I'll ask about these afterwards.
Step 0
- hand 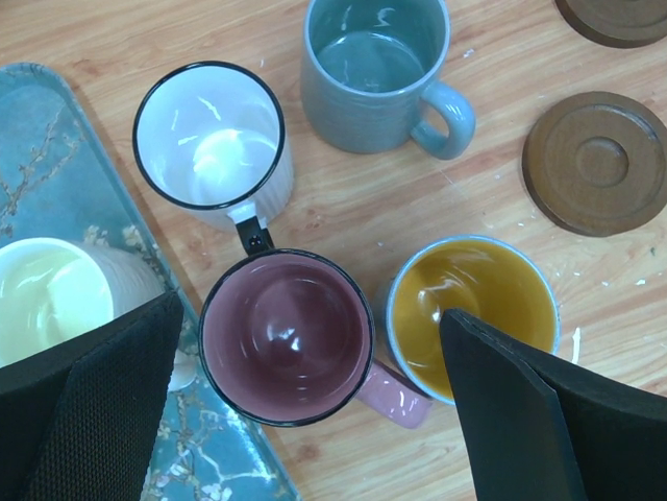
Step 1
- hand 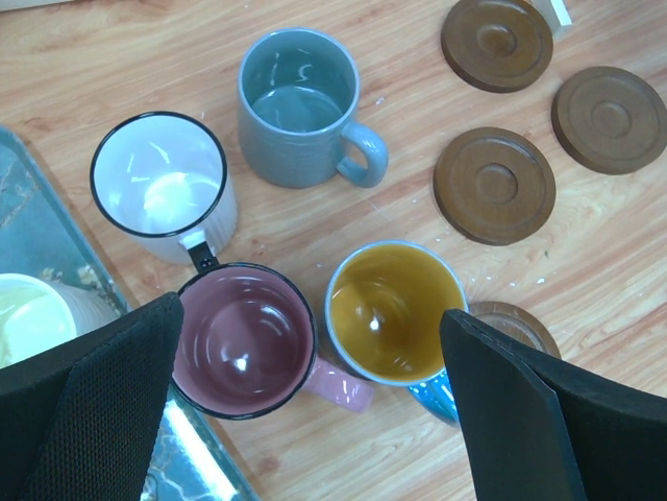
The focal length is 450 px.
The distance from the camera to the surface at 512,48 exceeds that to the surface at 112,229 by 8.1 cm.
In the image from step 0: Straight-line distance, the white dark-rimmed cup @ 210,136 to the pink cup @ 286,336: 15.1 cm.
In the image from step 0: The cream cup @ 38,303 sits 30.5 cm from the camera.
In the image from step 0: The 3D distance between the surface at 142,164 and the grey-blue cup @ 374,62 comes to 20.0 cm.
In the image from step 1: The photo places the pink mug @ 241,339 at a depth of 35.2 cm.
